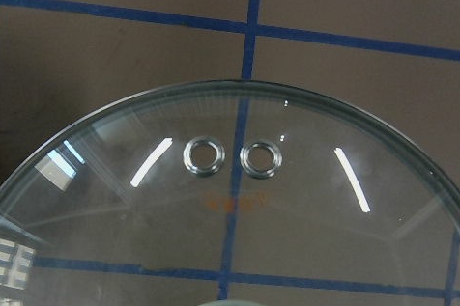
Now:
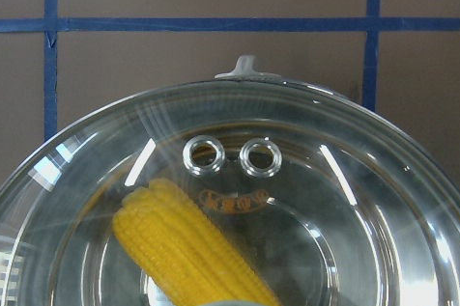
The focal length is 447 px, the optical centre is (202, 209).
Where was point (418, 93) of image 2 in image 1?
[29, 59]
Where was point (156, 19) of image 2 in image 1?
out of view
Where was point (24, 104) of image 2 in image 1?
out of view
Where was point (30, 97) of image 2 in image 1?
out of view
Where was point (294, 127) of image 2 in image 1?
out of view
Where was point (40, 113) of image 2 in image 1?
out of view
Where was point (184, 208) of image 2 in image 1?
out of view
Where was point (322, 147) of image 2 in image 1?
out of view
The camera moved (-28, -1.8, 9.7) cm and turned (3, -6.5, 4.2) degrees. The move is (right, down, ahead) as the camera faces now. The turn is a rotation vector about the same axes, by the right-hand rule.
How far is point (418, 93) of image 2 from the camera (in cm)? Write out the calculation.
Match in image 1: (29, 59)
Lens distortion: small
Corrected for the turn = (29, 59) rotated by (-3, 6.5, -4.2) degrees = (78, 100)
Disparity in x = 78 - 418 = -340 px
Pixels from centre = 78 - 202 = -124 px
Depth = (focal length * move right - pixels from centre * move ahead) / disparity = (447 * (-28) - (-124) * 9.7) / (-340) = (-12516 - (-1202.8)) / (-340) = -11313.2 / (-340) = 33.3 cm
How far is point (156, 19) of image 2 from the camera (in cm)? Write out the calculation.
Match in image 1: out of view, so can't triangulate
Estimated depth: about 33.6 cm
